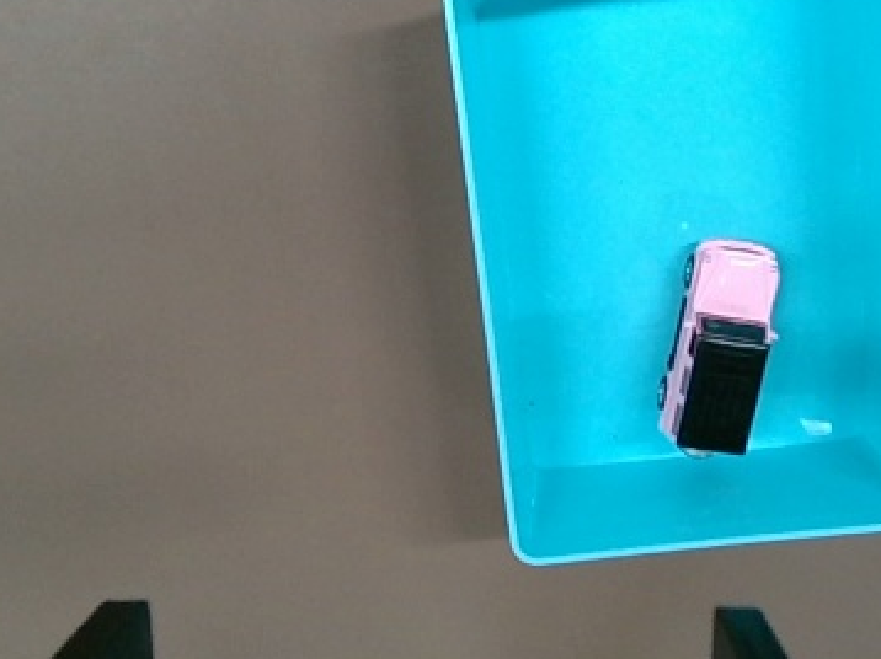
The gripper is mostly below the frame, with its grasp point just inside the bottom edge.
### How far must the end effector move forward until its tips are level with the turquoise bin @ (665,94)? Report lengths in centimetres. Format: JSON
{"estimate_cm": 41.5}

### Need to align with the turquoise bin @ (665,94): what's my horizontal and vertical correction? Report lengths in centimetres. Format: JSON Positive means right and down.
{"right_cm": 10.9, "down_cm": -12.3}

